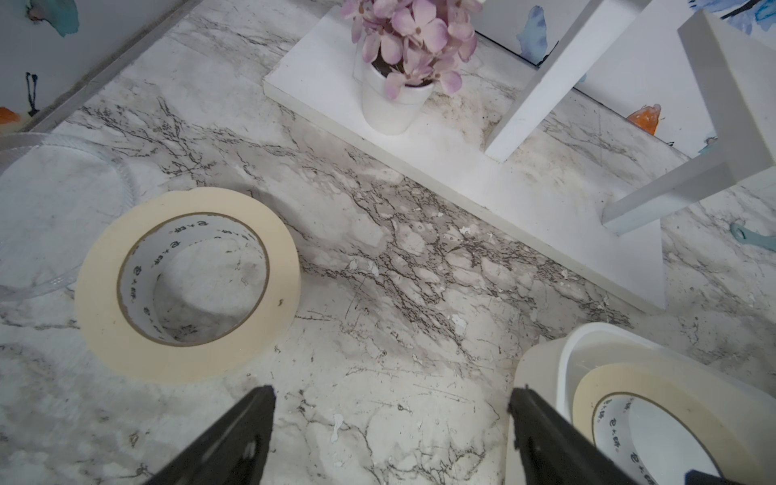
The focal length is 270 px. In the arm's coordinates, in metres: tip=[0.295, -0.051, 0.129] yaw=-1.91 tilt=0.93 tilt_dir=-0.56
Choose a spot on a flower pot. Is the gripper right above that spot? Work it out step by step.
Flower pot: at (389, 115)
Where the gripper would land: (346, 389)
Error right in the picture ≈ 0.018 m
Error up in the picture ≈ 0.209 m
Picture right, in the arm's axes = (cos(yaw), sin(yaw)) = (cos(-1.91), sin(-1.91)) = (-0.333, -0.943)
Picture up, in the arm's axes = (-sin(yaw), cos(yaw)) = (0.943, -0.333)
Move = error right × picture right + error up × picture up = 0.018 × (-0.333, -0.943) + 0.209 × (0.943, -0.333) = (0.191, -0.087) m
New position = tip + move = (0.295, -0.051) + (0.191, -0.087) = (0.486, -0.138) m
Length of the move = √(0.191² + (-0.087)²) = 0.210 m
Lined up (within 0.02 m)? 0.210 ≥ 0.02, so no
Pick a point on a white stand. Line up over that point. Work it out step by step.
White stand: at (604, 19)
Where the gripper would land: (346, 389)
Error right in the picture ≈ 0.135 m
Error up in the picture ≈ 0.210 m
Picture right, in the arm's axes = (cos(yaw), sin(yaw)) = (cos(-1.91), sin(-1.91)) = (-0.333, -0.943)
Picture up, in the arm's axes = (-sin(yaw), cos(yaw)) = (0.943, -0.333)
Move = error right × picture right + error up × picture up = 0.135 × (-0.333, -0.943) + 0.210 × (0.943, -0.333) = (0.153, -0.197) m
New position = tip + move = (0.295, -0.051) + (0.153, -0.197) = (0.448, -0.248) m
Length of the move = √(0.153² + (-0.197)²) = 0.249 m
Lined up before moving (within 0.02 m)? 0.249 ≥ 0.02, so no
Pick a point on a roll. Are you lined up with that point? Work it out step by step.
Roll: at (179, 219)
Where the gripper would land: (346, 389)
Error right in the picture ≈ -0.121 m
Error up in the picture ≈ 0.096 m
Picture right, in the arm's axes = (cos(yaw), sin(yaw)) = (cos(-1.91), sin(-1.91)) = (-0.333, -0.943)
Picture up, in the arm's axes = (-sin(yaw), cos(yaw)) = (0.943, -0.333)
Move = error right × picture right + error up × picture up = -0.121 × (-0.333, -0.943) + 0.096 × (0.943, -0.333) = (0.131, 0.082) m
New position = tip + move = (0.295, -0.051) + (0.131, 0.082) = (0.426, 0.031) m
Length of the move = √(0.131² + 0.082²) = 0.155 m
Lined up (within 0.02 m)? 0.155 ≥ 0.02, so no
